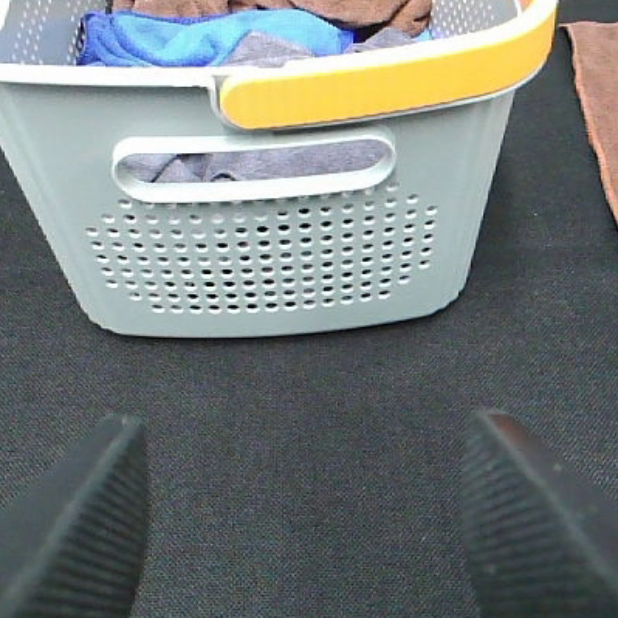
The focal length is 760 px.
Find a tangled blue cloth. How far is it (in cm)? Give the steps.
Location: (123, 39)
Edge pixels: (85, 39), (353, 36)
Size in pixels = sqrt((353 - 85)^2 + (39 - 36)^2) = 268 px
Real size: about 18.4 cm
Depth = focal length * real size / size in pixels = 760 * 18.4 / 268 = 52.2 cm
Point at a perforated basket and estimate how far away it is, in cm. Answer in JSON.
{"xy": [367, 247], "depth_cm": 38.7}
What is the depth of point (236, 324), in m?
0.43
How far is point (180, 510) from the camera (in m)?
0.37
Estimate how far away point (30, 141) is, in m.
0.33
